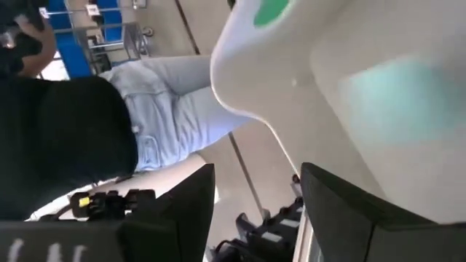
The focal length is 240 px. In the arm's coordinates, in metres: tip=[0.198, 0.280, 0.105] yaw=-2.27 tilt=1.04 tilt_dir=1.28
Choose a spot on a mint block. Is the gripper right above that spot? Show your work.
Mint block: pixel (394, 80)
Going straight down, the gripper lands at: (377, 108)
Gap right in the picture ≈ 0.000 m
Gap up in the picture ≈ 0.020 m
Picture right, in the arm's axes = (cos(yaw), sin(yaw)) = (cos(-2.27), sin(-2.27)) = (-0.644, -0.765)
Picture up, in the arm's axes = (-sin(yaw), cos(yaw)) = (0.765, -0.644)
Move = gap right × picture right + gap up × picture up = 0.000 × (-0.644, -0.765) + 0.020 × (0.765, -0.644) = (0.015, -0.013) m
Goal = tip + move = (0.198, 0.280) + (0.015, -0.013) = (0.213, 0.267) m
Distance to move = √(0.015² + (-0.013)²) = 0.01985 m
Lined up (within 0.02 m)? 0.01985 < 0.02, so yes
